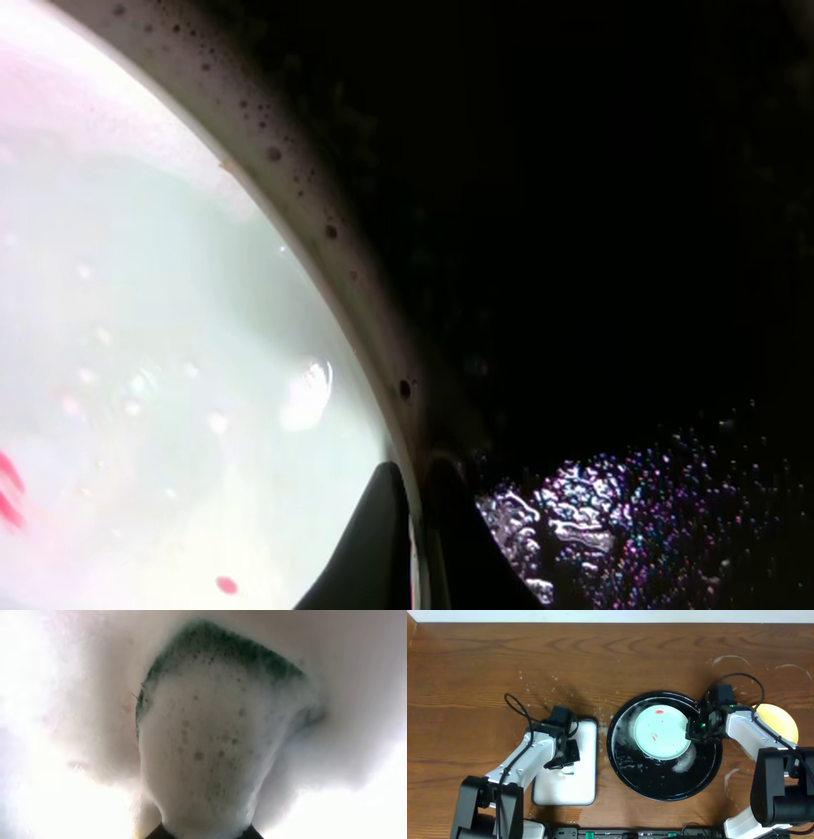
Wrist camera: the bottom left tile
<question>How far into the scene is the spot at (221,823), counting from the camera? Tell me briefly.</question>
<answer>The spot at (221,823) sits 0.069 metres from the camera.</answer>
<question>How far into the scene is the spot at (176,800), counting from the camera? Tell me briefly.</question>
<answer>The spot at (176,800) sits 0.074 metres from the camera.</answer>
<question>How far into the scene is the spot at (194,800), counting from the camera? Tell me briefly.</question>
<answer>The spot at (194,800) sits 0.073 metres from the camera.</answer>
